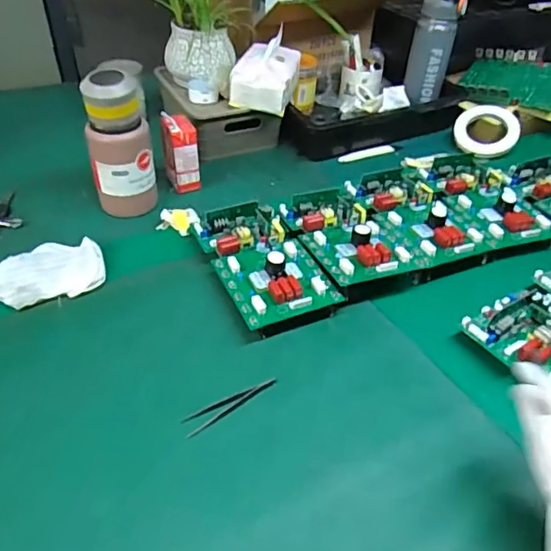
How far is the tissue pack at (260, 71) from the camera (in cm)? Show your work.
Edge pixels: (281, 25), (281, 117)
True size across the line of sight ~ 16.1 cm
Size in pixels = 117 - 25 = 92 px
Focal length ~ 520 px
Distance = focal length * true size / size in pixels = 520 * 16.1 / 92 = 91.0 cm
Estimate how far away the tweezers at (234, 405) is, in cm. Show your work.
Edge pixels: (187, 435), (276, 380)
True size across the line of sight ~ 11.0 cm
Size in pixels = sqrt((276 - 187)**2 + (435 - 380)**2) = 105 px
Distance = focal length * true size / size in pixels = 520 * 11.0 / 105 = 54.5 cm
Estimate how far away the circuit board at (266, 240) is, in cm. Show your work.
Edge pixels: (232, 205), (297, 318)
True size across the line of sight ~ 17.4 cm
Size in pixels = sqrt((297 - 232)**2 + (318 - 205)**2) = 130 px
Distance = focal length * true size / size in pixels = 520 * 17.4 / 130 = 69.6 cm
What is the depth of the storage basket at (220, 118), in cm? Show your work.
Edge pixels: (154, 73), (280, 128)
True size across the line of sight ~ 26.5 cm
Size in pixels = sqrt((280 - 154)**2 + (128 - 73)**2) = 137 px
Distance = focal length * true size / size in pixels = 520 * 26.5 / 137 = 100.6 cm
